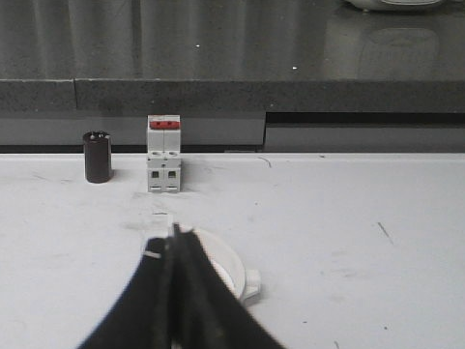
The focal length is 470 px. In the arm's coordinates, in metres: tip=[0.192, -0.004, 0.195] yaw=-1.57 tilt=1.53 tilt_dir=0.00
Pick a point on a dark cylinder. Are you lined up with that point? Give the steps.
Dark cylinder: at (96, 157)
Where the gripper would land if lowered vertically: below the picture
Offset right in the picture ~ -0.086 m
Offset up in the picture ~ 0.373 m
Picture right, in the arm's axes = (cos(yaw), sin(yaw)) = (cos(-1.57), sin(-1.57)) = (0.001, -1.000)
Picture up, in the arm's axes = (-sin(yaw), cos(yaw)) = (1.000, 0.001)
Move = offset right * picture right + offset up * picture up = -0.086 * (0.001, -1.000) + 0.373 * (1.000, 0.001) = (0.373, 0.086) m
Target = tip + move = (0.192, -0.004) + (0.373, 0.086) = (0.565, 0.082) m
Distance to move = sqrt(0.373**2 + 0.086**2) = 0.383 m
Lined up (within 0.02 m)? 0.383 >= 0.02, so no
